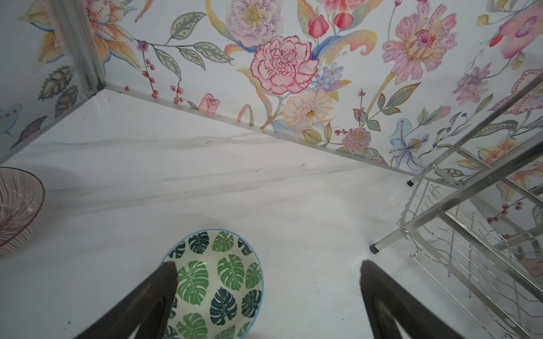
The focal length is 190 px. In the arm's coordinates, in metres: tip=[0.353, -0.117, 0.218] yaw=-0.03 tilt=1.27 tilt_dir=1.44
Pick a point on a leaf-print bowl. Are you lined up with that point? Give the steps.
Leaf-print bowl: at (217, 301)
Going straight down, the gripper lands at: (218, 330)
Gap right in the picture ≈ -0.004 m
Gap up in the picture ≈ 0.029 m
Picture right, in the arm's axes = (cos(yaw), sin(yaw)) = (cos(-0.03), sin(-0.03)) = (1.000, -0.030)
Picture up, in the arm's axes = (-sin(yaw), cos(yaw)) = (0.030, 1.000)
Move = gap right * picture right + gap up * picture up = -0.004 * (1.000, -0.030) + 0.029 * (0.030, 1.000) = (-0.003, 0.029) m
Target = tip + move = (0.353, -0.117) + (-0.003, 0.029) = (0.350, -0.088) m
Length of the move = sqrt((-0.003)^2 + 0.029^2) = 0.029 m
Lined up (within 0.02 m)? 0.029 >= 0.02, so no
